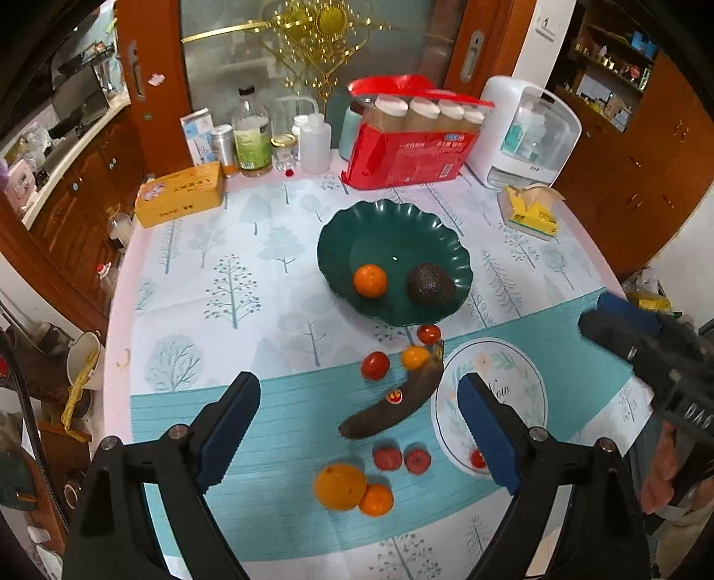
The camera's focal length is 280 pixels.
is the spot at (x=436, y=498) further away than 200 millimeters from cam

Yep.

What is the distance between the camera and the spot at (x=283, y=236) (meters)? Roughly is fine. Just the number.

0.42

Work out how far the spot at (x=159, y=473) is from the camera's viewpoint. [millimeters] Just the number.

49

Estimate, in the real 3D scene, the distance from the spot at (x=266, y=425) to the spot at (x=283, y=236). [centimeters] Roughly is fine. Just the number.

29

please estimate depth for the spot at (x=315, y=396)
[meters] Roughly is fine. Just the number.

0.31

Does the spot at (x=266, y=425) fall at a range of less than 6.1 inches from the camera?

Nope.

